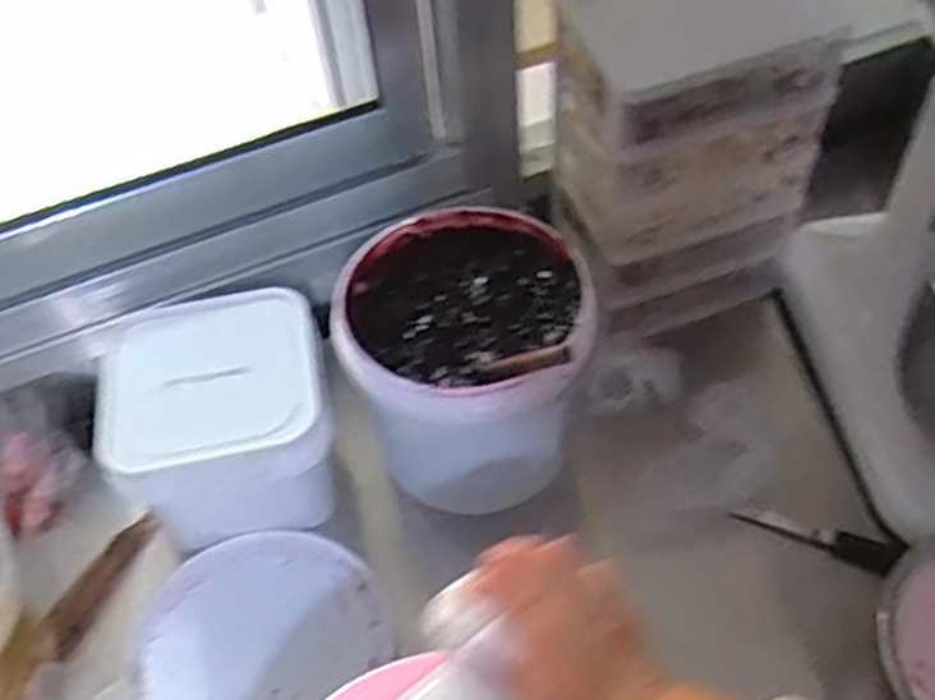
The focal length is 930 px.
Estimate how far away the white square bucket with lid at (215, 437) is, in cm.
78.0
